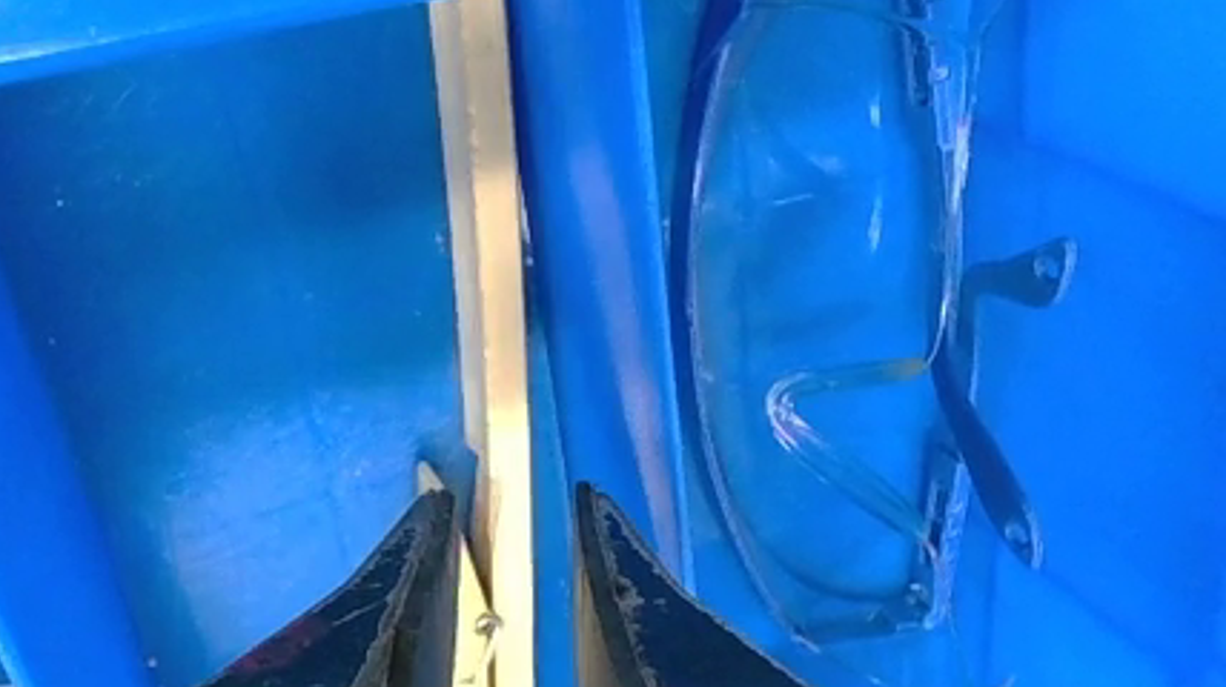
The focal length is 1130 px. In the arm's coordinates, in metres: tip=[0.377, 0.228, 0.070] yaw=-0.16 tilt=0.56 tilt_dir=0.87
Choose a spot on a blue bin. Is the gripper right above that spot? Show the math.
Blue bin: at (107, 158)
Going straight down, the gripper lands at: (434, 379)
Error right in the picture ≈ -0.047 m
Error up in the picture ≈ 0.040 m
Picture right, in the arm's axes = (cos(yaw), sin(yaw)) = (cos(-0.16), sin(-0.16)) = (0.987, -0.159)
Picture up, in the arm's axes = (-sin(yaw), cos(yaw)) = (0.159, 0.987)
Move = error right × picture right + error up × picture up = -0.047 × (0.987, -0.159) + 0.040 × (0.159, 0.987) = (-0.040, 0.047) m
New position = tip + move = (0.377, 0.228) + (-0.040, 0.047) = (0.337, 0.275) m
Length of the move = √((-0.040)² + 0.047²) = 0.062 m
Lined up (within 0.02 m)? 0.062 ≥ 0.02, so no
